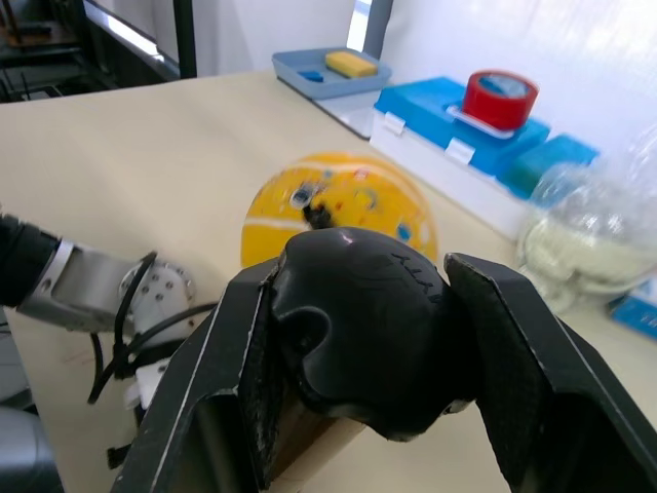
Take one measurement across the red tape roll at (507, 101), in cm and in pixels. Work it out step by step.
Real span ~ 9.1 cm
Edge pixels: (468, 85), (530, 111)
Span in pixels = sqrt((530 - 468)**2 + (111 - 85)**2) = 67 px
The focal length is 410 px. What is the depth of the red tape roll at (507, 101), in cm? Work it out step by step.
Distance from the camera = focal length * real span / span in pixels = 410 * 9.1 / 67 = 55.7 cm
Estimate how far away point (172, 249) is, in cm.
42.8
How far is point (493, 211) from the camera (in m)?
0.515
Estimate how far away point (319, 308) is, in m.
0.072
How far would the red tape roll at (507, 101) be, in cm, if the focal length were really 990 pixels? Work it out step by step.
Distance from the camera = focal length * real span / span in pixels = 990 * 9.1 / 67 = 134.5 cm
